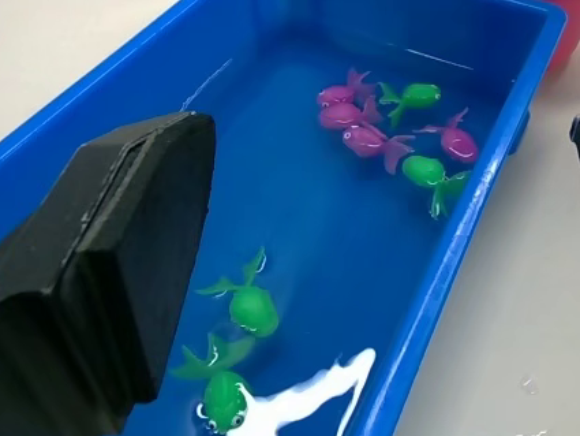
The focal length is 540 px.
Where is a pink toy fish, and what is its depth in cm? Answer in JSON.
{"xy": [366, 138], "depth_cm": 30.0}
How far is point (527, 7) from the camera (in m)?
0.293
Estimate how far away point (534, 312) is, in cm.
25.0
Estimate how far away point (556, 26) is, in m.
0.281
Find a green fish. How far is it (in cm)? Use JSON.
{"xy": [421, 96], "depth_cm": 32.4}
